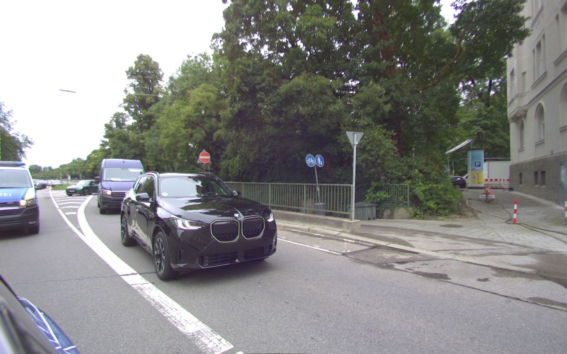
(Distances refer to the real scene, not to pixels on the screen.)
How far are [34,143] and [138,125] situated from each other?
80.8 feet

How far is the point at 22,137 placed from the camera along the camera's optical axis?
52471 millimetres

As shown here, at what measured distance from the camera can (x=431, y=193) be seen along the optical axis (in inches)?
545

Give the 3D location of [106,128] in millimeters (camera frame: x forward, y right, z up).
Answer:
(65168, -38167, 10159)

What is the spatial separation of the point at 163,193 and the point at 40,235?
5.61m

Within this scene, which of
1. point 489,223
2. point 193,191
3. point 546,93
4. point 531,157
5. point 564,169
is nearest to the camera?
point 193,191

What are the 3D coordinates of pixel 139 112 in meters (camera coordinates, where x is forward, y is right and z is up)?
(49.34, -23.41, 10.33)

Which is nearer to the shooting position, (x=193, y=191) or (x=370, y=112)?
(x=193, y=191)

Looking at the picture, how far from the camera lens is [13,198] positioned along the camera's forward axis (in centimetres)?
777

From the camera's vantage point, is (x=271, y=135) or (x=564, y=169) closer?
(x=564, y=169)

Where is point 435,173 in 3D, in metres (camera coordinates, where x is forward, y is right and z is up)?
(14.72, 7.80, 0.15)

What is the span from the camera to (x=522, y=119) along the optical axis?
22765 millimetres

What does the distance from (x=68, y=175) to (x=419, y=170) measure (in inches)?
3258

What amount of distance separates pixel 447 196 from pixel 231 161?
13.6m

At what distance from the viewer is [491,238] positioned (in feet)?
26.4

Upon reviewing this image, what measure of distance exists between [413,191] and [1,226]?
1515 centimetres

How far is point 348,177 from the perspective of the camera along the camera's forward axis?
1654 cm

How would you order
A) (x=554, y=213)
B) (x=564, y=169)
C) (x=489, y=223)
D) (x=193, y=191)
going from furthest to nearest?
1. (x=564, y=169)
2. (x=554, y=213)
3. (x=489, y=223)
4. (x=193, y=191)

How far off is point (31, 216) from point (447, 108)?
17.5 metres

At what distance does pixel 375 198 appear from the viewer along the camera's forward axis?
1454 cm

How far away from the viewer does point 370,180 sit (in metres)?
15.2

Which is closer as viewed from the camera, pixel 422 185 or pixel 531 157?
pixel 422 185

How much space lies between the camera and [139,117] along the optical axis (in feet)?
153
